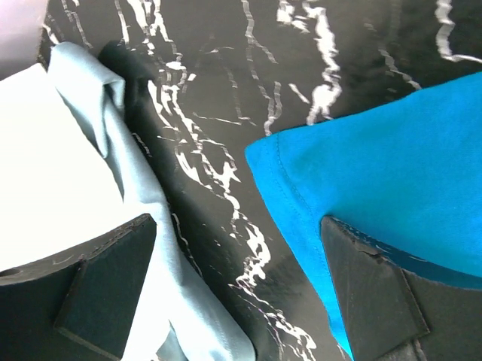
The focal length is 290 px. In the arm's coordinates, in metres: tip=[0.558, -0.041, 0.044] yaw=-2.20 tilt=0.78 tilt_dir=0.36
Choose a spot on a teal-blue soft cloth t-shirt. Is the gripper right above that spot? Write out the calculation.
Teal-blue soft cloth t-shirt: pixel (394, 169)
Going straight down, the gripper lands at: (268, 201)
Error right in the image ~ 0.059 m
Error up in the image ~ 0.037 m
Image right, in the arm's axes = (cos(yaw), sin(yaw)) = (cos(-2.20), sin(-2.20)) = (-0.589, -0.808)
Image up, in the arm's axes = (-sin(yaw), cos(yaw)) = (0.808, -0.589)
Move = error right * image right + error up * image up = 0.059 * (-0.589, -0.808) + 0.037 * (0.808, -0.589) = (-0.005, -0.069) m
Goal = tip + move = (0.558, -0.041) + (-0.005, -0.069) = (0.553, -0.110) m
Distance to move = sqrt((-0.005)**2 + (-0.069)**2) = 0.069 m
Lined up (within 0.02 m)? 0.069 >= 0.02, so no
